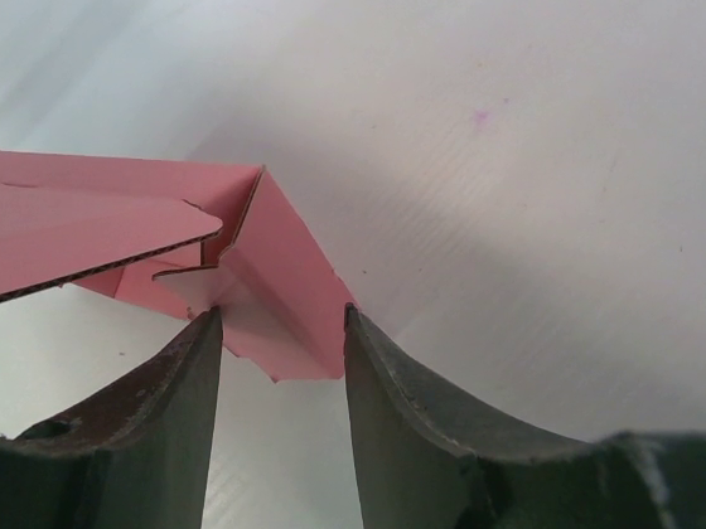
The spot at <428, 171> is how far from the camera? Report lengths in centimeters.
That's 21.7 centimeters.
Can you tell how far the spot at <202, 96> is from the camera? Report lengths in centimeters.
It's roughly 29.0 centimeters from the lens.
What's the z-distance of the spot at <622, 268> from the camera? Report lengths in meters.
It's 0.176 meters away.
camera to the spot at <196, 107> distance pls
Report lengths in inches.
That's 11.3 inches.
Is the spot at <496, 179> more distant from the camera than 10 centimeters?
Yes
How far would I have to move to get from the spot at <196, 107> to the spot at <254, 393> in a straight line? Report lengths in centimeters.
My estimate is 16.8 centimeters.
